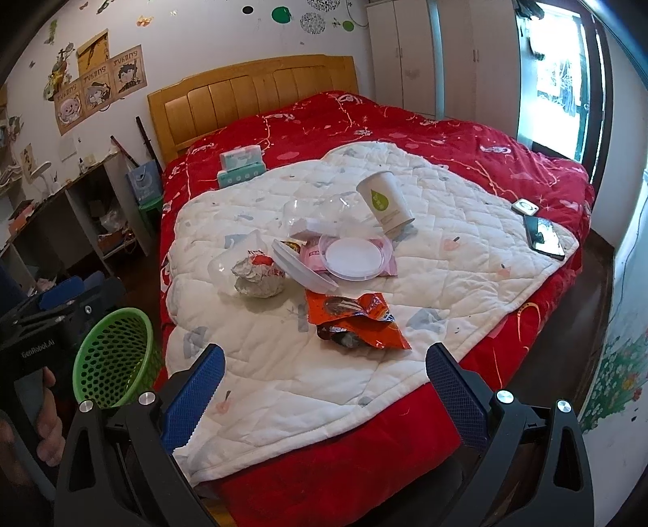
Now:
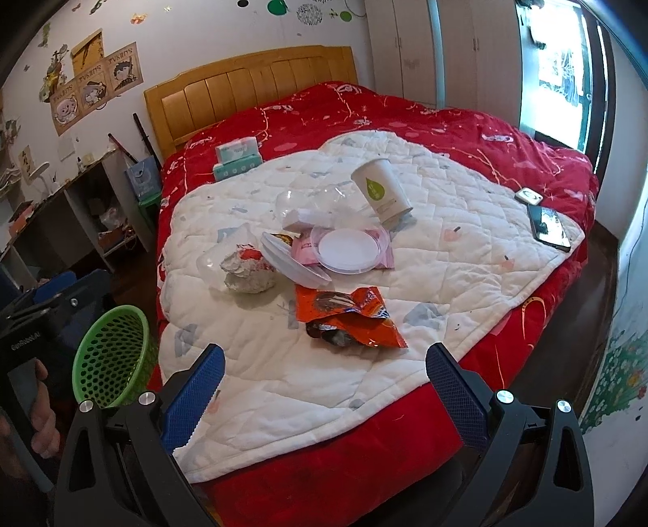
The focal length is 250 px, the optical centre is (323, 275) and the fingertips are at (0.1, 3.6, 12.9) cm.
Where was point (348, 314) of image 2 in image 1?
[357, 317]
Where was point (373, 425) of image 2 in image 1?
[381, 420]
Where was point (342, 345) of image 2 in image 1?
[350, 347]
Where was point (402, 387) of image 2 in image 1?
[407, 385]
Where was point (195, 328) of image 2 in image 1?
[204, 330]
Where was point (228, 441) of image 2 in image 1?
[242, 438]
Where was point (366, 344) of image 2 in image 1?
[374, 346]
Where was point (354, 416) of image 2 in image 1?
[364, 412]
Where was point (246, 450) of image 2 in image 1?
[260, 446]
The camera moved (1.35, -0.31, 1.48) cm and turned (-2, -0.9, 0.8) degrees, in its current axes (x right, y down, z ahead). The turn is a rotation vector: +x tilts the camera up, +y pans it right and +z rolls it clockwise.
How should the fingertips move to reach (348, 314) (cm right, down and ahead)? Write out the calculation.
Match in image 1: (357, 317)
Lens distortion: small
Corrected for the turn = (357, 317) rotated by (2, 0.9, -0.8) degrees = (361, 308)
Shift in x = 361 − 348 = 13 px
Pixels from centre = 361 − 323 = 38 px
Depth = (focal length × move right − pixels from centre × move ahead) / shift = (250 × 1.35 − 38 × 1.48) / 13 = (337.5 − 56.24) / 13 = 281.26 / 13 = 21.6 cm
Right of the camera = (x − centre x) × depth / focal length = (348 − 323) × 21.6 / 250 = 2.2 cm
Down from the camera = (y − centre y) × depth / focal length = (314 − 275) × 21.6 / 250 = 3.4 cm
From the fingertips = (right, down, depth) − fingertips = (2.2, 3.4, 21.6) − (0.1, 3.6, 12.9) = (2.1, -0.2, 8.7) cm
Would closing now pinch that exact spot? no
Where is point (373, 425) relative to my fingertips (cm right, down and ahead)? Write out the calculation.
Match in image 1: (381, 420)
Lens distortion: noticeable, but triangulation still works here
Corrected for the turn = (381, 420) rotated by (2, 0.9, -0.8) degrees = (386, 408)
Shift in y = 408 − 425 = -17 px
Pixels from centre = 408 − 275 = 133 px
Depth = (focal length × move down − pixels from centre × move ahead) / shift = (250 × (-0.31) − 133 × 1.48) / (-17) = (-77.5 − 196.84) / (-17) = -274.34 / (-17) = 16.1 cm
Right of the camera ≈ 3.8 cm
Down from the camera ≈ 11.2 cm
From the fingertips = (right, down, depth) − fingertips = (3.8, 11.2, 16.1) − (0.1, 3.6, 12.9) = (3.7, 7.6, 3.2) cm
Would closing now pinch that exact spot? no
